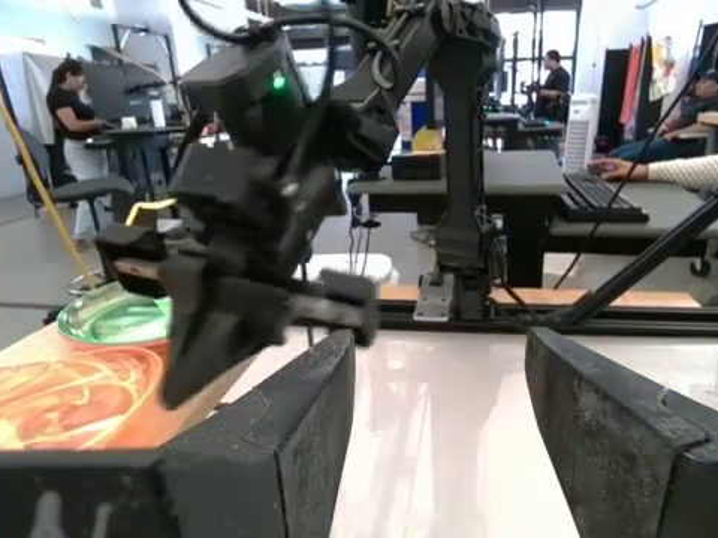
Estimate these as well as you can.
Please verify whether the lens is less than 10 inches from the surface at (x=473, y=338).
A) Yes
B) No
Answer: B
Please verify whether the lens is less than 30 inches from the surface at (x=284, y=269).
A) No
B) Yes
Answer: B
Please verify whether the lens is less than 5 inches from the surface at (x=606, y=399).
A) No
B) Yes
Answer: B
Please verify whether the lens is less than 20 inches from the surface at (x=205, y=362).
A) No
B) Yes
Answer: B
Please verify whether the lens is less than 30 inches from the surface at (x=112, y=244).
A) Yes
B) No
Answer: A
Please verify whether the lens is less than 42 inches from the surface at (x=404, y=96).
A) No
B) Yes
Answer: B
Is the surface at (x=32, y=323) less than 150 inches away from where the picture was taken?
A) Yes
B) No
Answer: A
